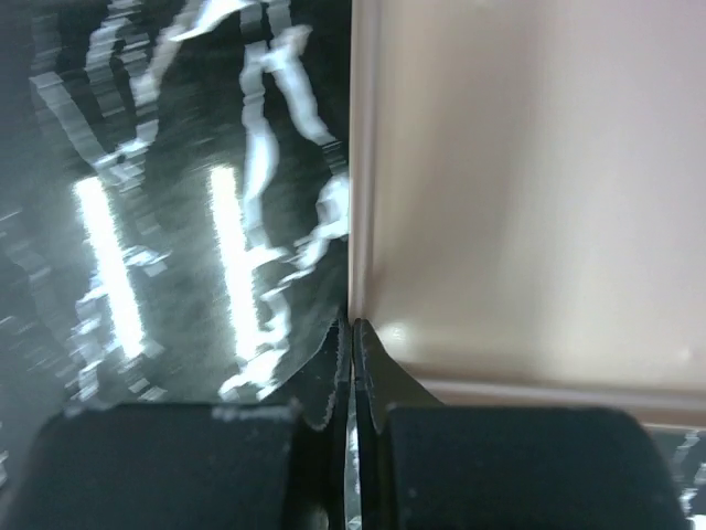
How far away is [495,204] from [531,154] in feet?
0.055

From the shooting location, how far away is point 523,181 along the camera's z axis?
0.409ft

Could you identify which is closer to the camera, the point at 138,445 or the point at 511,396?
the point at 138,445

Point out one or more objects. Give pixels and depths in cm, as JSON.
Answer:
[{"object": "lid", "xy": [530, 199], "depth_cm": 12.6}]

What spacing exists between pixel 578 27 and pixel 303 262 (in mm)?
102

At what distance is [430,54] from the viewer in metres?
0.114

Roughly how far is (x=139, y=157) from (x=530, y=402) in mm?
157

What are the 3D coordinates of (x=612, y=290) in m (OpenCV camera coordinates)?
(0.082, 0.007, 0.137)

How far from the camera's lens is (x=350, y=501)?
191mm

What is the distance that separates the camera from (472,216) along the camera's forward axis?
0.426 feet

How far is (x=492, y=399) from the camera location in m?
0.157

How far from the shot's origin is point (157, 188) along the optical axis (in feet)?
0.459

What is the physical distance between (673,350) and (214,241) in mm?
160

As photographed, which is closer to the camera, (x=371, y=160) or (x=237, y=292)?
(x=371, y=160)

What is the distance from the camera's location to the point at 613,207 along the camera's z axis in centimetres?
12.6

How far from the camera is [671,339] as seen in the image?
0.470ft

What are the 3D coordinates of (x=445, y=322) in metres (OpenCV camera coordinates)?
(0.029, 0.018, 0.145)

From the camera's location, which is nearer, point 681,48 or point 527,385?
point 681,48
